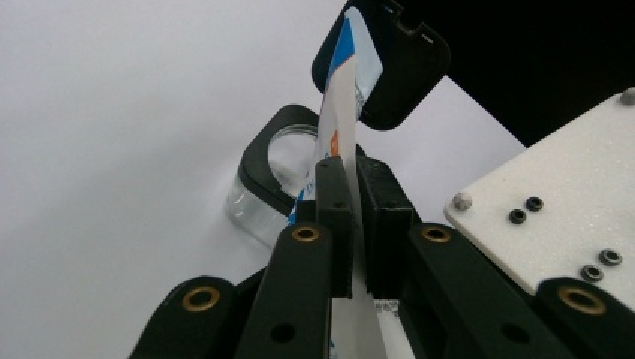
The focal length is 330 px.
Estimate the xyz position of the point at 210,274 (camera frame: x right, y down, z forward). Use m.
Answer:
(-0.078, 0.068, 0.234)

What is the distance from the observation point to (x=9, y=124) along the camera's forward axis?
22.9 cm

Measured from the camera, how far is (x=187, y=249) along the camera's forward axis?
23.6 cm

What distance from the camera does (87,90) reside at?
262 mm

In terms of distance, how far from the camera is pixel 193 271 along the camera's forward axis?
0.232 metres

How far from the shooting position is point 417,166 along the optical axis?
36.4 centimetres

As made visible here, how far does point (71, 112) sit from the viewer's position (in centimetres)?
24.9

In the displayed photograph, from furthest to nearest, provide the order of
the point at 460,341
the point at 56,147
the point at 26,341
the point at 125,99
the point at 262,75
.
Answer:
the point at 262,75, the point at 125,99, the point at 56,147, the point at 26,341, the point at 460,341

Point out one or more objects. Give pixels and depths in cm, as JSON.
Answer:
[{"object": "white packet", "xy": [339, 142], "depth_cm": 11.7}]

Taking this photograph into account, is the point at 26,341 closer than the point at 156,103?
Yes

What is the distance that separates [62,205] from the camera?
0.717 ft

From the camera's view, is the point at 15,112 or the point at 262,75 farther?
the point at 262,75

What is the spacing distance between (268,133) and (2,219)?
0.578 feet

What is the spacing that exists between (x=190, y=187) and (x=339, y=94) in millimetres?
177

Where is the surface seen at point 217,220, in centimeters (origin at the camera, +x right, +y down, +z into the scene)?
(-7.8, 3.2, 25.4)

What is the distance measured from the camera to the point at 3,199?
0.684 feet

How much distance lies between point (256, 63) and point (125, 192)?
186mm

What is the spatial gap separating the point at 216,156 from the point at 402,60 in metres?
0.168
